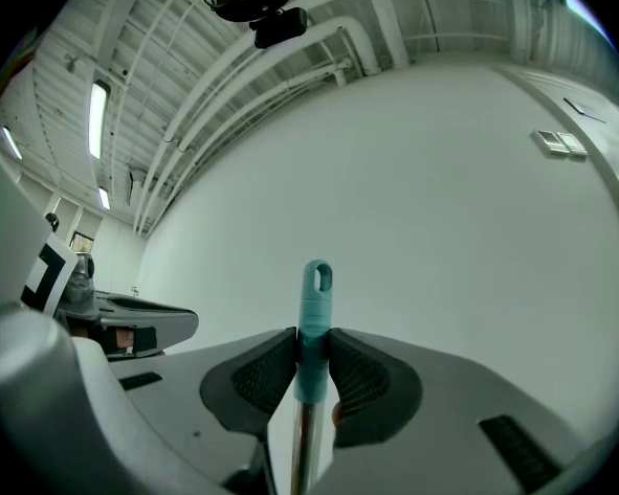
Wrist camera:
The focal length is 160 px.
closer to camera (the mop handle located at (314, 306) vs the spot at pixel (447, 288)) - The mop handle located at (314, 306)
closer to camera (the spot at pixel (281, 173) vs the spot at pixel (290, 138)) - The spot at pixel (281, 173)
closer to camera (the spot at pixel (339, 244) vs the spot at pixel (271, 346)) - The spot at pixel (271, 346)
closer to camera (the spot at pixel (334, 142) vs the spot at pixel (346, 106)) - The spot at pixel (334, 142)
